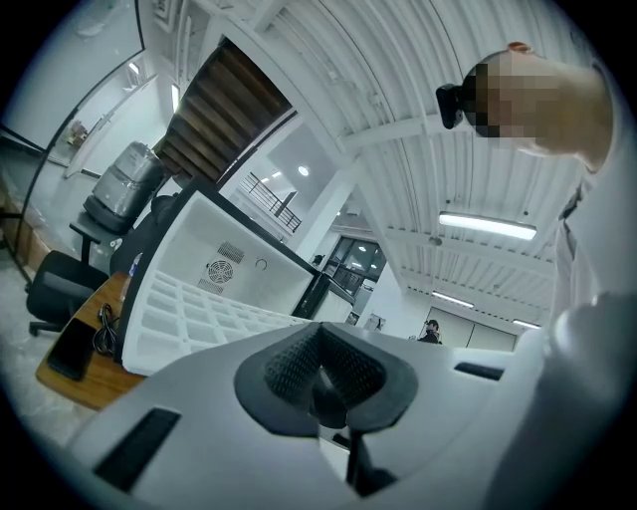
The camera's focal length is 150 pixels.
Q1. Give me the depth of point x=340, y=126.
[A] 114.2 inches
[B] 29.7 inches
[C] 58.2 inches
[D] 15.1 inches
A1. C

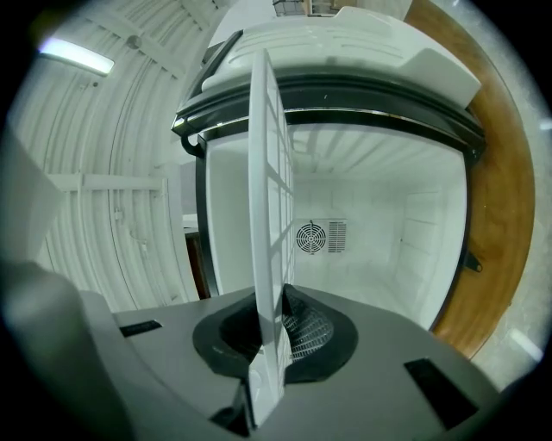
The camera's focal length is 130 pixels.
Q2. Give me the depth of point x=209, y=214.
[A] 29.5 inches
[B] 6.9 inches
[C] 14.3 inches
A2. B

